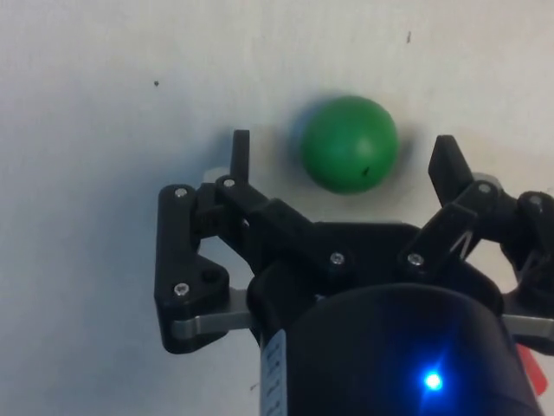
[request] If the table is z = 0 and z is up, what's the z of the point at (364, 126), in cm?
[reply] 3.5
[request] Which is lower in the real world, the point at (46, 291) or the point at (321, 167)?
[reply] point at (46, 291)
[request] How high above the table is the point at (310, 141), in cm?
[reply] 2.7
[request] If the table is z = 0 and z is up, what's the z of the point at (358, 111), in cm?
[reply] 2.8
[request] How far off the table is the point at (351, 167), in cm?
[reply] 4.2
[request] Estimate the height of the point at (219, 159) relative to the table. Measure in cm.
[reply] 0.0
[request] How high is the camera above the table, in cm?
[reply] 23.5
